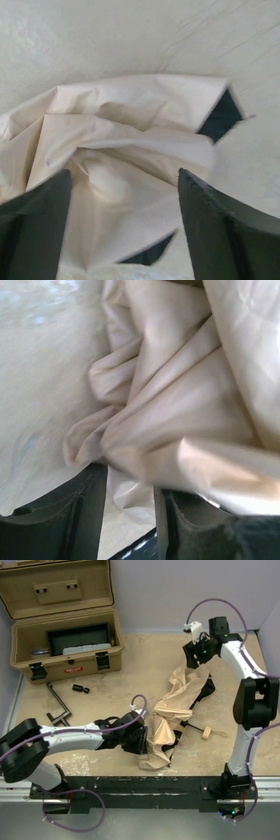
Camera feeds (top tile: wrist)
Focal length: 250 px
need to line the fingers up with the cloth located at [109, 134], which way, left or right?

Easy: left.

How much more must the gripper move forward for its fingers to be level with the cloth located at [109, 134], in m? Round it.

Approximately 0.06 m.

